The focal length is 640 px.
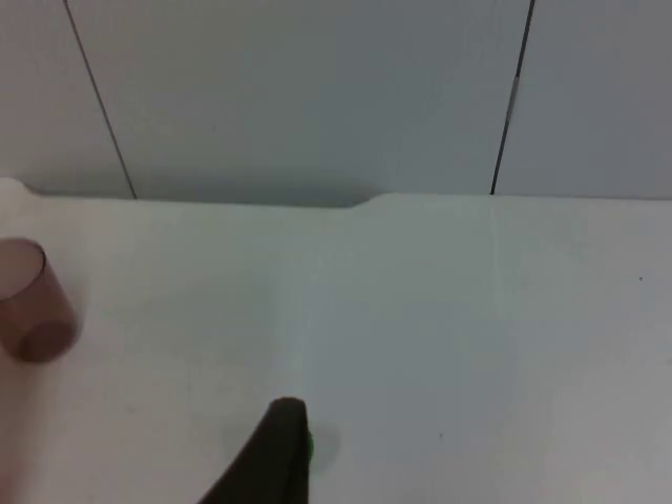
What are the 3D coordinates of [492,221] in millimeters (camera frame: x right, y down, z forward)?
(166, -52, 673)

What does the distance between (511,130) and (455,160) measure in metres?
0.06

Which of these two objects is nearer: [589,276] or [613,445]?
[613,445]

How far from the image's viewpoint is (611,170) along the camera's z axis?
658mm

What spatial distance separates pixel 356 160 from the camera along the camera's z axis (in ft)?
2.22

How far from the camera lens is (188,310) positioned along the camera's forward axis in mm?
603

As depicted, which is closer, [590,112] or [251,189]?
[590,112]

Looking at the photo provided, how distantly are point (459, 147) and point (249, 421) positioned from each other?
342 mm

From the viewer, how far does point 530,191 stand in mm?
691

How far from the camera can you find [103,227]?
0.69 m

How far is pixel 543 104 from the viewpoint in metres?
0.60

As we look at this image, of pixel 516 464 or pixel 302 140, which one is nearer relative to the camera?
pixel 516 464

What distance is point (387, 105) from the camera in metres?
0.62

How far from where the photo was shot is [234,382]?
1.791 ft

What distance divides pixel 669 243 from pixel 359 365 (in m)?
0.34

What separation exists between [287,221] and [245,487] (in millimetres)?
607

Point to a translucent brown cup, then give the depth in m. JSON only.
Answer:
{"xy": [33, 300], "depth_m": 0.507}

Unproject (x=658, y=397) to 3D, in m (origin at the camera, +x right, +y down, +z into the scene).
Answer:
(0.262, 0.103, 0.523)
